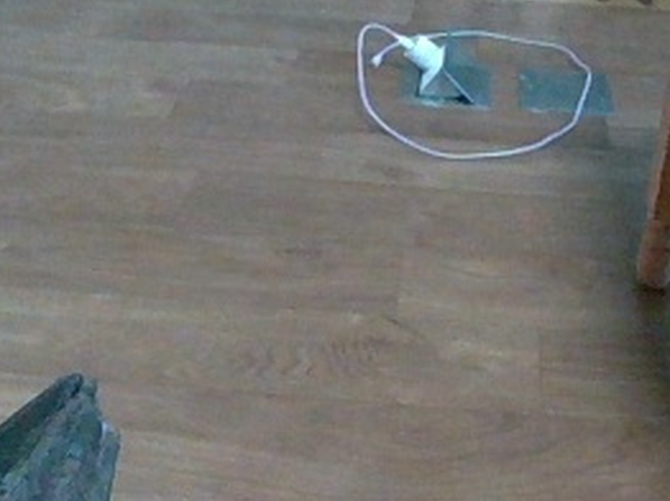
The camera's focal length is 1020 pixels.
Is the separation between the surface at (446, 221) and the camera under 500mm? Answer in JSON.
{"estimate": false}
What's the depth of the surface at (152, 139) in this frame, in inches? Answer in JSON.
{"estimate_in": 49.0}
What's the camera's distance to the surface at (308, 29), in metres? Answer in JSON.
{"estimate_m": 1.515}
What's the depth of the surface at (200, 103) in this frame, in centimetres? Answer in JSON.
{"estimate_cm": 132.0}
